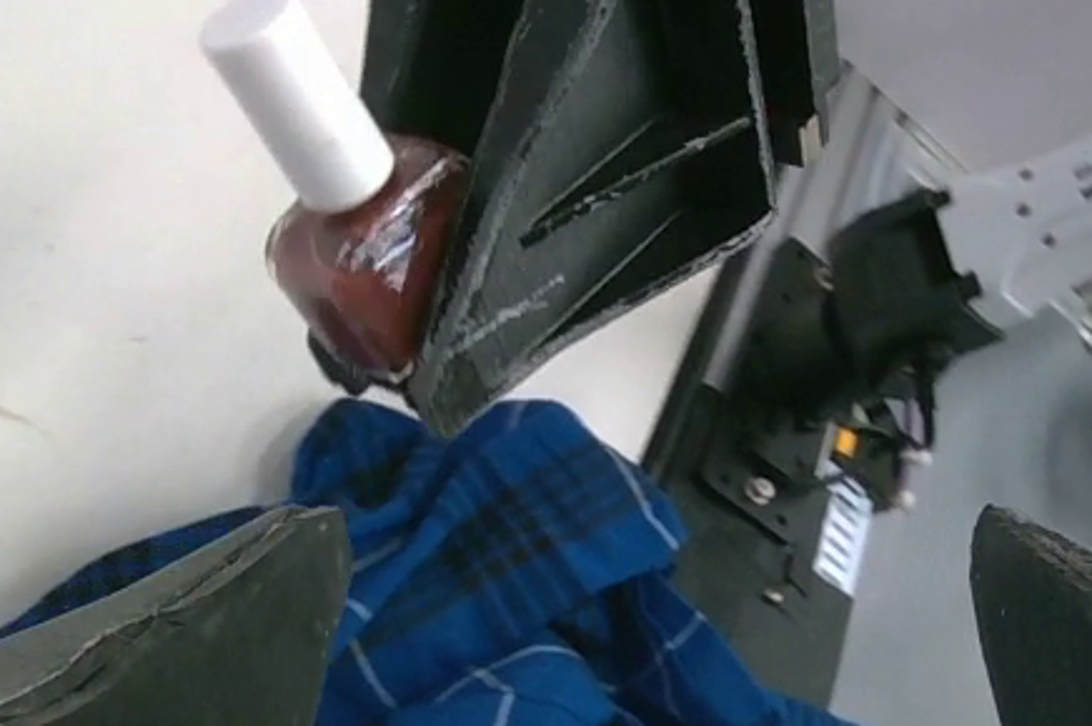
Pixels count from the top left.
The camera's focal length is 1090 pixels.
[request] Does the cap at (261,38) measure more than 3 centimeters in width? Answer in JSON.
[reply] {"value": false}
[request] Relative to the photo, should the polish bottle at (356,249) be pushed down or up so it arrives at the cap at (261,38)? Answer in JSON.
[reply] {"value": "up"}
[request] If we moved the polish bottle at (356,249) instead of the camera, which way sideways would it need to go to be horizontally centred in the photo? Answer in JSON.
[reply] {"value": "right"}
